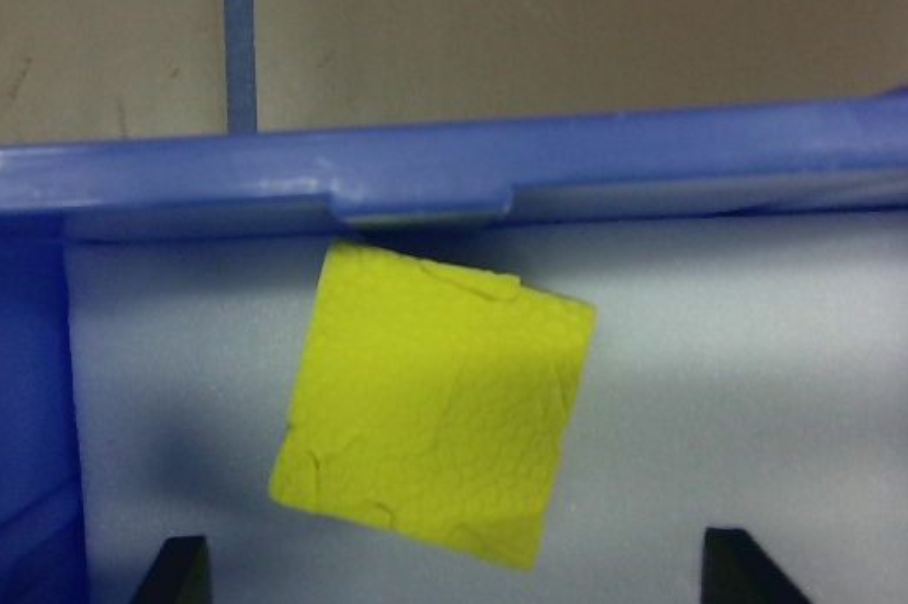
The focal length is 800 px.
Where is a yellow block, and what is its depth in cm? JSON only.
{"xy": [434, 398], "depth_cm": 17.5}
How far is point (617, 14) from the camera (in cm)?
25.6
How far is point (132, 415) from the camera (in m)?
0.236
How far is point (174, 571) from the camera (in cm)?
12.7
